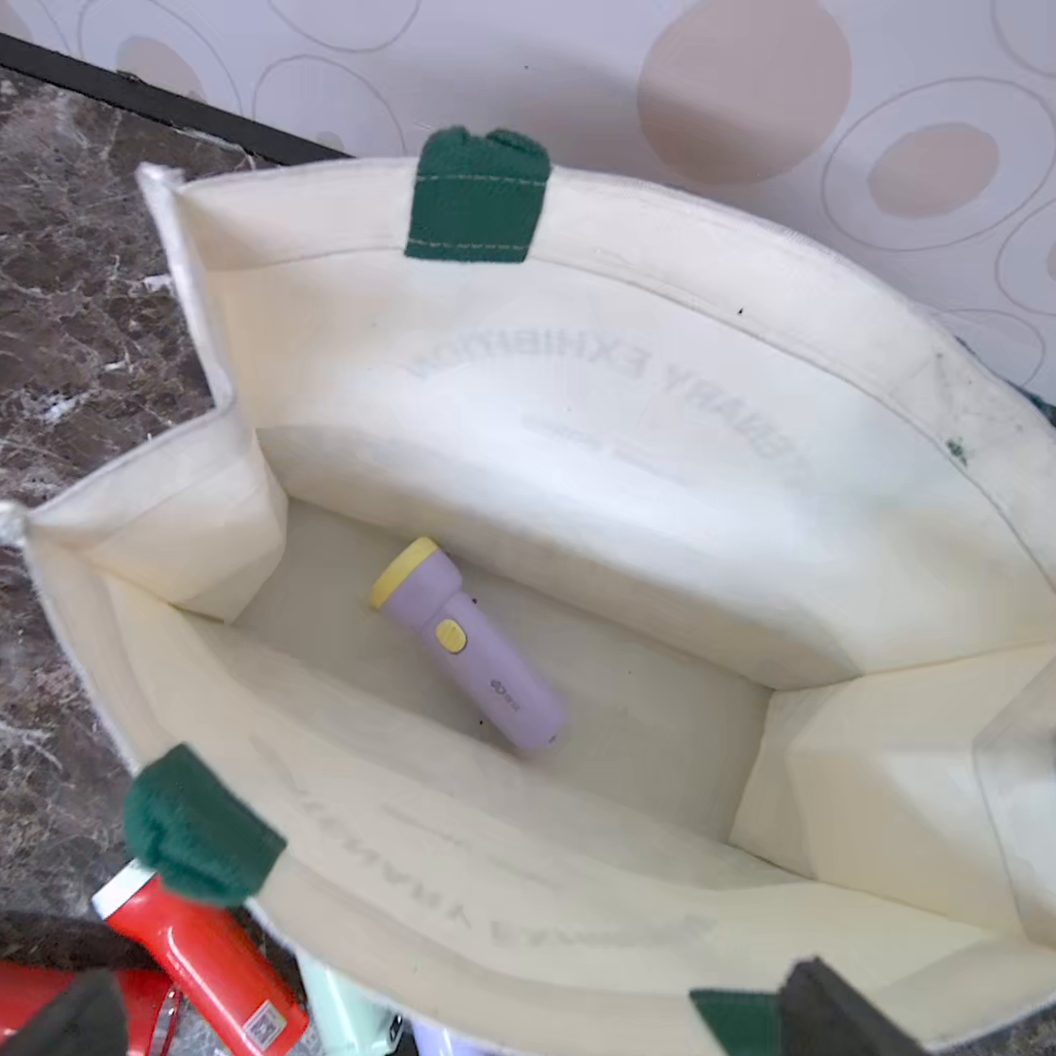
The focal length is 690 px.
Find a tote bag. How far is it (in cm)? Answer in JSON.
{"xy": [645, 405], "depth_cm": 27.3}
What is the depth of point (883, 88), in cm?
33.5
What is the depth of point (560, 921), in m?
0.227
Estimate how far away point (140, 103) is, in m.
0.435
